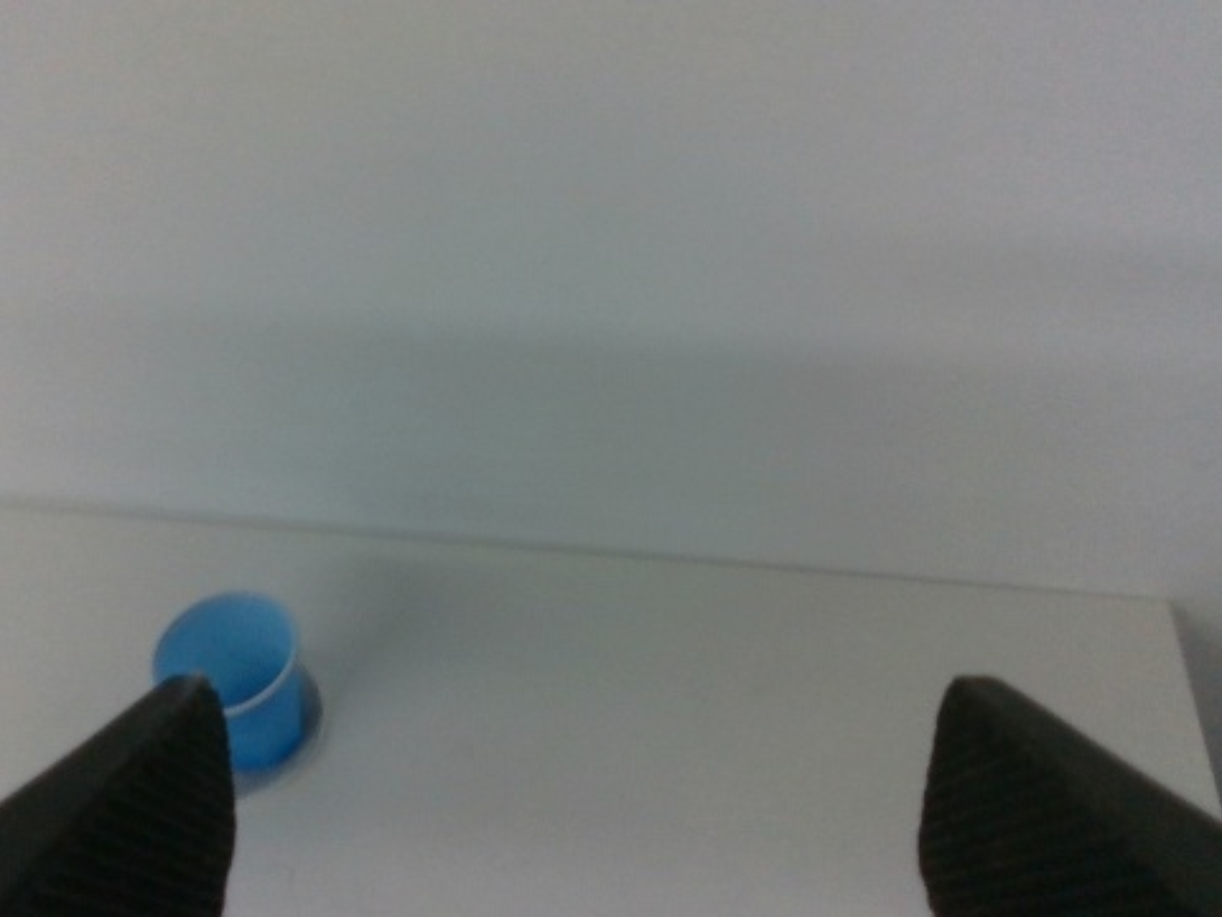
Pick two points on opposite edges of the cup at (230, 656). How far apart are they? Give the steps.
Physical span ≈ 9.1 cm
Edges: (190, 610), (300, 737)
Span in pixels = √((300 − 190)² + (737 − 610)²) = 168 px
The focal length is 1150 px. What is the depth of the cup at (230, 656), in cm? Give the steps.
Distance from the camera = focal length × physical span / span in pixels = 1150 × 9.1 / 168 = 62.3 cm
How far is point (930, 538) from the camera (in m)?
0.659
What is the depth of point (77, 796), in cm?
9.0
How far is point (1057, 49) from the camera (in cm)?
44.5
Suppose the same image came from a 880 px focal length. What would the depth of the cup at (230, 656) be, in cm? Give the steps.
Distance from the camera = focal length × physical span / span in pixels = 880 × 9.1 / 168 = 47.7 cm
